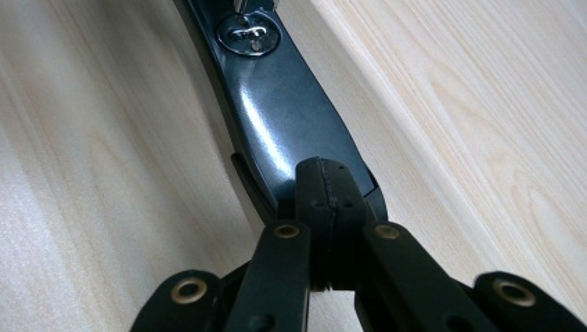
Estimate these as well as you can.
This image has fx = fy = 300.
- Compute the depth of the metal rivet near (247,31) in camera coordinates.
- 0.128 m.
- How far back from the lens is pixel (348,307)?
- 0.118 m.
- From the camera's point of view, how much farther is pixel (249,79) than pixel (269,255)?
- 0.060 m.
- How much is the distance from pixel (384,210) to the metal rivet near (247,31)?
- 0.092 m.
